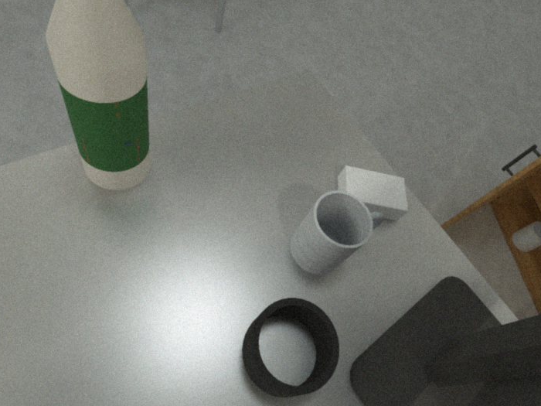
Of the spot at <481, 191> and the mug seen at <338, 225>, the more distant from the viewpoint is the spot at <481, 191>.
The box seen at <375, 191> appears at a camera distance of 21 inches.
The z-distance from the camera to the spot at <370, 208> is 20 inches.
